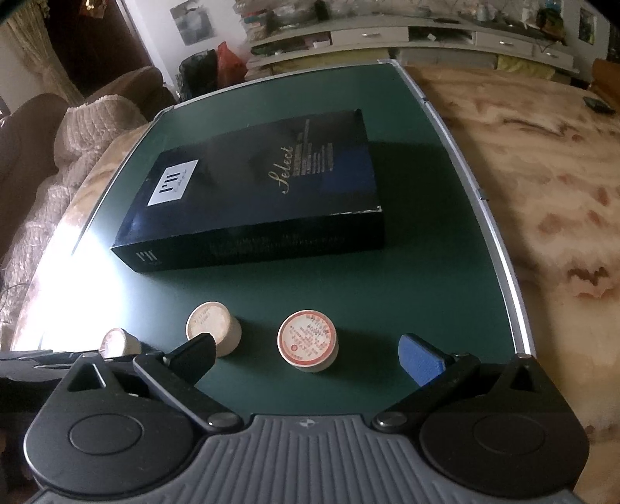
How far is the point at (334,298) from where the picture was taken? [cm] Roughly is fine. Roughly 23 cm.
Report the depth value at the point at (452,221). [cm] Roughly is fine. Roughly 24 cm.
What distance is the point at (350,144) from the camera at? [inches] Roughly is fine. Roughly 10 in.
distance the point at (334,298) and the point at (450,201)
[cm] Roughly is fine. Roughly 15 cm.
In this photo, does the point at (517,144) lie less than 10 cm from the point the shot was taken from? No.
